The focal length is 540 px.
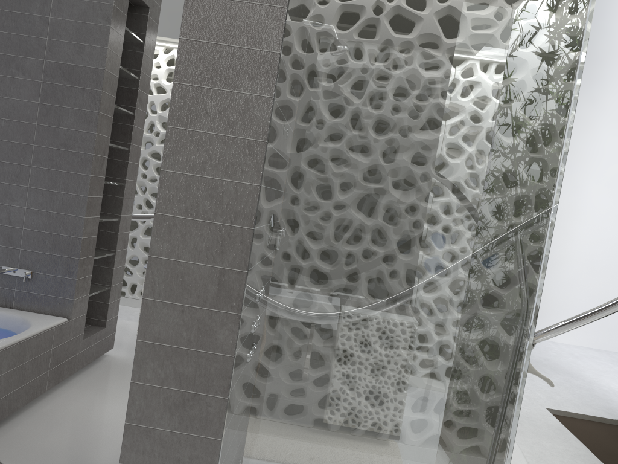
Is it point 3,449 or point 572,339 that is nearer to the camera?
point 3,449

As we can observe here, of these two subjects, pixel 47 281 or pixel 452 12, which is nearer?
pixel 452 12

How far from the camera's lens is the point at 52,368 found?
10.7 ft

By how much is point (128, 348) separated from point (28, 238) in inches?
55.3

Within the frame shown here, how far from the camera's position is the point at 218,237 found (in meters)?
1.64

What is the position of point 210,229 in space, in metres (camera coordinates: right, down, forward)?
(-0.30, -0.01, 1.64)

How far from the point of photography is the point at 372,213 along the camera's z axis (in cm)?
161

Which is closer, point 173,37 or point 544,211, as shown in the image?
point 544,211

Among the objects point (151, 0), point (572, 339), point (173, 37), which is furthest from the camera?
point (572, 339)

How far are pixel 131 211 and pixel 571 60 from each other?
11.1 feet

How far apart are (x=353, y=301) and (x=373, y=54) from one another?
0.74m

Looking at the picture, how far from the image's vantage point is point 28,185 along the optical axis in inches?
134

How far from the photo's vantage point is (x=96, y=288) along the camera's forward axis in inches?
153

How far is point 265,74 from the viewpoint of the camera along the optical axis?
63.2 inches

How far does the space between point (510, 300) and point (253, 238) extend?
0.80 m

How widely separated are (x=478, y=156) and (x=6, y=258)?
10.1ft

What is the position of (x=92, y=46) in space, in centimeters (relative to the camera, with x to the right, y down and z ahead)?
(-135, -115, 333)

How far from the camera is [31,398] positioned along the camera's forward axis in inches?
121

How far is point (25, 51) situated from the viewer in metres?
3.35

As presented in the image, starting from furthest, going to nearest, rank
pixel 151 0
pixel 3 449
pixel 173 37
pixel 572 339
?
1. pixel 572 339
2. pixel 173 37
3. pixel 151 0
4. pixel 3 449

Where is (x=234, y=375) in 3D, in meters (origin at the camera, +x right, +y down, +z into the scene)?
(-0.23, 0.44, 1.66)

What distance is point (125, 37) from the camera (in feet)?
12.5

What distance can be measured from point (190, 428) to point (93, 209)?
2228 millimetres
